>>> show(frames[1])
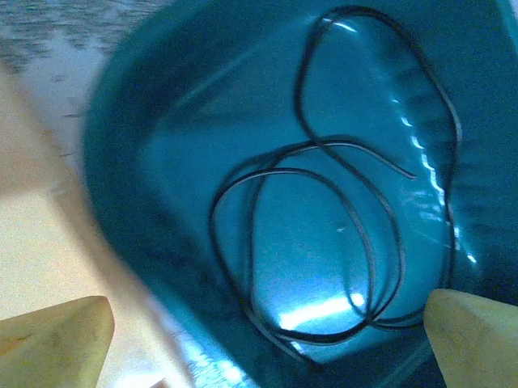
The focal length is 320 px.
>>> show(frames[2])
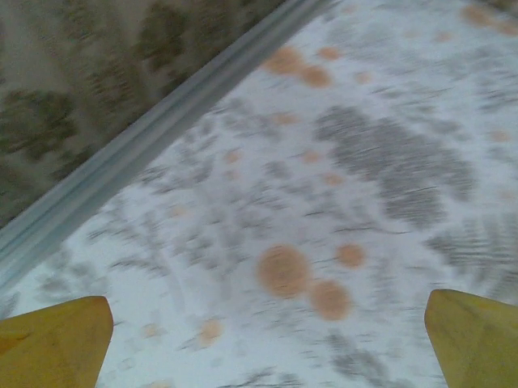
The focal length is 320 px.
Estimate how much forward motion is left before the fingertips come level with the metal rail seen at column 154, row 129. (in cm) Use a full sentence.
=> The gripper's remaining advance to be level with the metal rail seen at column 154, row 129 is 22.8 cm.
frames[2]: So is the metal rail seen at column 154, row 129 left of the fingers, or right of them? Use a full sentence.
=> Horizontally, the metal rail seen at column 154, row 129 is offset from the gripper to the left.
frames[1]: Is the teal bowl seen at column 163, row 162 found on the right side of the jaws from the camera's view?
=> No
